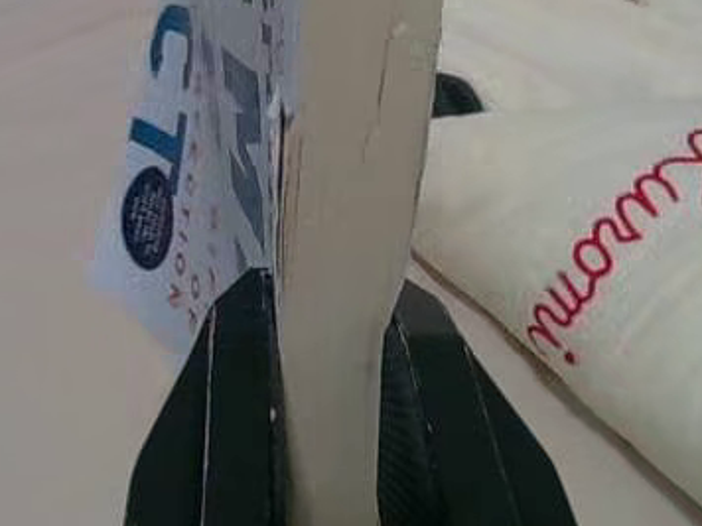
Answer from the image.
Input: Is the book at 340,99 less than 6.4 inches out from the lens? Format: JSON
Output: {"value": true}
Input: Is the spot at pixel 277,361 less than 1.7 inches out from the lens? Format: JSON
Output: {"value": false}
Input: Is the spot at pixel 322,274 less than 6 inches out from the lens? Format: JSON
Output: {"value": true}
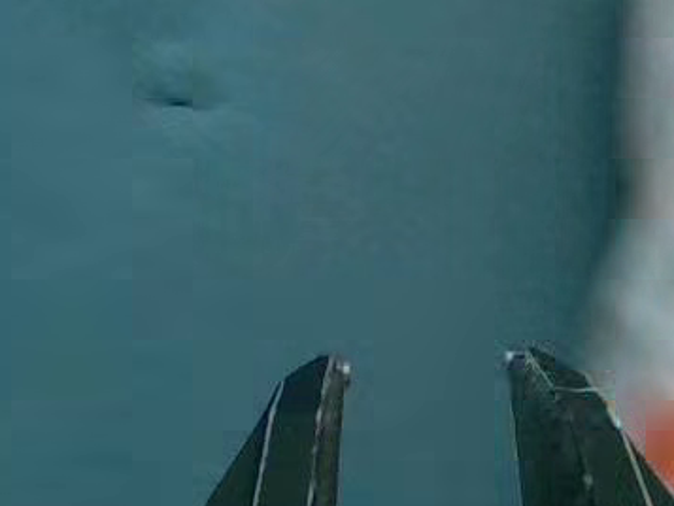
Input: Is the teal headboard at 150,80 less than 20 inches out from the lens? Format: JSON
Output: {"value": true}
Input: Is the spot at pixel 99,102 less than 20 inches out from the lens? Format: JSON
Output: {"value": true}
Input: Is the spot at pixel 250,331 less than 20 inches out from the lens? Format: JSON
Output: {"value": true}
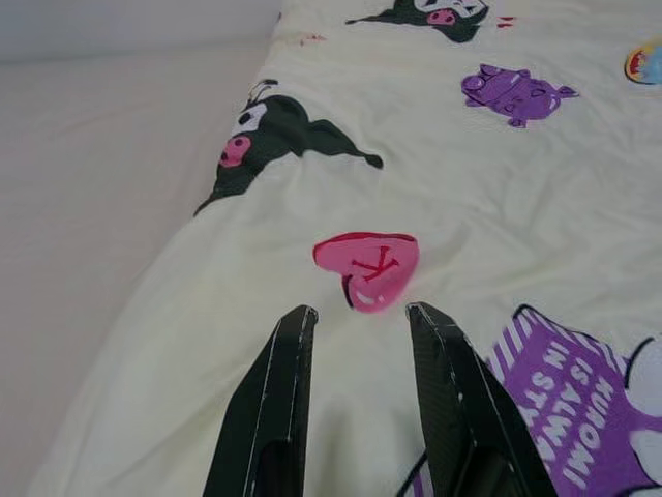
Input: Is the pink heart at 369,268 less than 6 inches out from the lens? Format: JSON
Output: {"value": false}
Input: Is the spot at pixel 411,39 less than 13 inches out from the lens? Format: JSON
Output: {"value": false}
Input: Is the spot at pixel 171,39 less than 50 inches out from the lens? Format: JSON
Output: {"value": true}
